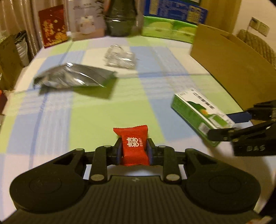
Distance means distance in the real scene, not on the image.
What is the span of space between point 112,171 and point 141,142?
0.061 m

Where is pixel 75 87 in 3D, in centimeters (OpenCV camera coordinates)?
(-13.2, -4.9, 25.9)

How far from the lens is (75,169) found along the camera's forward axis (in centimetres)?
6.7

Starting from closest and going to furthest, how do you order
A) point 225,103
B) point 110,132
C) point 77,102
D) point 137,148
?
point 137,148 < point 110,132 < point 77,102 < point 225,103

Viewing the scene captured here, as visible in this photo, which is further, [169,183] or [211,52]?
[211,52]

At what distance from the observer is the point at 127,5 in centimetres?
36.1

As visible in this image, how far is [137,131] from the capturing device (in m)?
0.159

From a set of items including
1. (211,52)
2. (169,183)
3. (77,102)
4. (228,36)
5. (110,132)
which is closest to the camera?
(169,183)

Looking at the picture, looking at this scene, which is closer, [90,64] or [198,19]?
[90,64]

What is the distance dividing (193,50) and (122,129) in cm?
39.1

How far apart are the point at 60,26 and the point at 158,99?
0.454m

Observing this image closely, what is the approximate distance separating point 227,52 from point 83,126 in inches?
15.16

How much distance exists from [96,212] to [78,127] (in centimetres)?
17.9

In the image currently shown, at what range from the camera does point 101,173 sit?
0.065 m

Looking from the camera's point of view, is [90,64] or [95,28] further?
[95,28]

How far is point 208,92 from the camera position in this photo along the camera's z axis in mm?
288

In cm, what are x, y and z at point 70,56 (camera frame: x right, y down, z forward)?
(-20.3, -16.6, 34.2)

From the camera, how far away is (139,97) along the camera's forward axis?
0.834 ft

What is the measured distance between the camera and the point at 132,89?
267mm

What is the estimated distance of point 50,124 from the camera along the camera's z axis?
0.195m

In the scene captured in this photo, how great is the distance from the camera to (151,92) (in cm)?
26.7

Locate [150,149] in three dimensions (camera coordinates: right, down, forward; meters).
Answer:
(0.014, 0.037, 0.114)

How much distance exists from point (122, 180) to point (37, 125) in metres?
0.217
